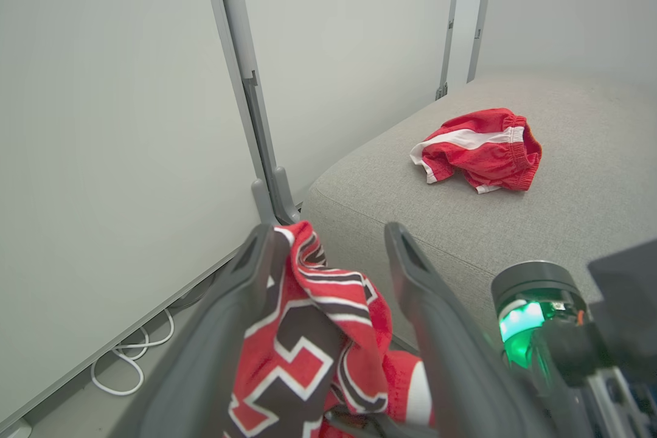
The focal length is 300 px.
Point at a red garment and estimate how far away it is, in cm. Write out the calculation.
Pixel: (482, 143)
Opposite edges: (473, 112), (478, 192)
Size in pixels = √((478 - 473)² + (192 - 112)²) = 80 px
Physical size ≈ 12.6 cm
Distance = focal length · physical size / size in pixels = 300 · 12.6 / 80 = 47.2 cm
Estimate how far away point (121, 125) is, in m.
0.51
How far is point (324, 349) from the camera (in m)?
0.10
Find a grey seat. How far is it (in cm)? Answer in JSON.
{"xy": [587, 212], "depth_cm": 41.2}
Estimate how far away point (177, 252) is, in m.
0.68
